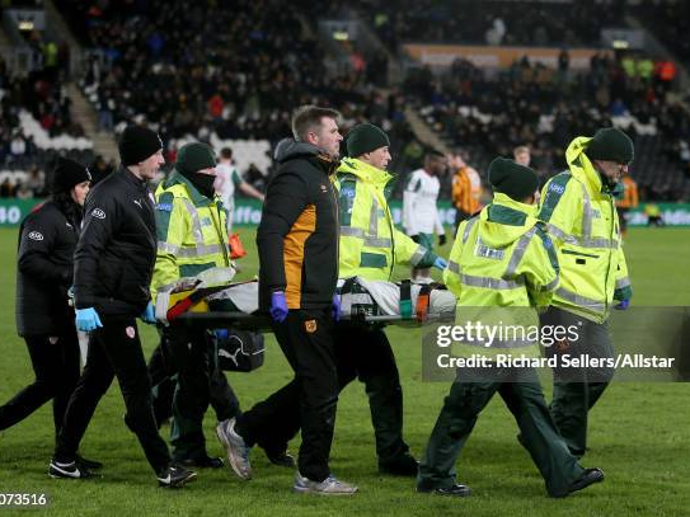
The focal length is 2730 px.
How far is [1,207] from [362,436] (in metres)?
54.8

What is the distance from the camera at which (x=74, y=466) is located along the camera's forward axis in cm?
1663

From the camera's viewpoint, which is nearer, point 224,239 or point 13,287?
point 224,239

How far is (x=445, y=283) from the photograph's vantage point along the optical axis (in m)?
16.2

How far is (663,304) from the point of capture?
3774 cm

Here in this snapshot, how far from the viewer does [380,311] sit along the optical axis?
52.3ft

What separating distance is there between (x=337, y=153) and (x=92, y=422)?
573 cm

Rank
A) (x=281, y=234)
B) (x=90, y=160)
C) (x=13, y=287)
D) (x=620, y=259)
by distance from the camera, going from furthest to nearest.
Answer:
(x=90, y=160) > (x=13, y=287) > (x=620, y=259) > (x=281, y=234)

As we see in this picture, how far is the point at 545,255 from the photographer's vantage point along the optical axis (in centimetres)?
1554

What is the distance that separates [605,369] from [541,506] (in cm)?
253

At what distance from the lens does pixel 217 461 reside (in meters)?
17.6

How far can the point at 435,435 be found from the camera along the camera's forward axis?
15.9 metres

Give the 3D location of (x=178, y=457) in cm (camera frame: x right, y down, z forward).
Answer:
(-107, 128, 1755)

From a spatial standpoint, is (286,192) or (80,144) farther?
(80,144)

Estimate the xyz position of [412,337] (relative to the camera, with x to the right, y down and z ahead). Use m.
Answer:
(0.78, 0.91, 31.54)

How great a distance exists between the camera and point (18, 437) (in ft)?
63.8

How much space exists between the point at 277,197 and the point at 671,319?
1220cm

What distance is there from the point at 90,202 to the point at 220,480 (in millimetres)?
2101

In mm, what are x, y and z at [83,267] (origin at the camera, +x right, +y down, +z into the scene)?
(-1475, 50, 15371)

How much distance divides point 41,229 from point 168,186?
163 cm

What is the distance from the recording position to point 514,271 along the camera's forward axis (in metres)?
15.4

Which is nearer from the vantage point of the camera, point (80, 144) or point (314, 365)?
point (314, 365)

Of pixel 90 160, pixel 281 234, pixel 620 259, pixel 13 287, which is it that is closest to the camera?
pixel 281 234
